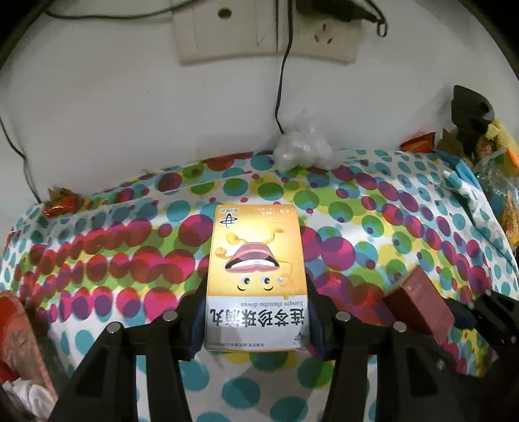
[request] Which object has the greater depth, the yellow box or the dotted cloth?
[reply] the dotted cloth
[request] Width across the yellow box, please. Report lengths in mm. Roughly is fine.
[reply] 50mm
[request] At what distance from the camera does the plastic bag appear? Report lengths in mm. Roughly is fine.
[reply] 180mm
